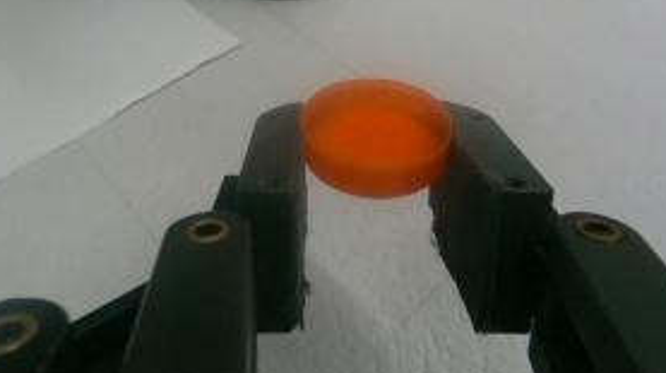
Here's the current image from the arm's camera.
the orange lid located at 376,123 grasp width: 2.3 cm
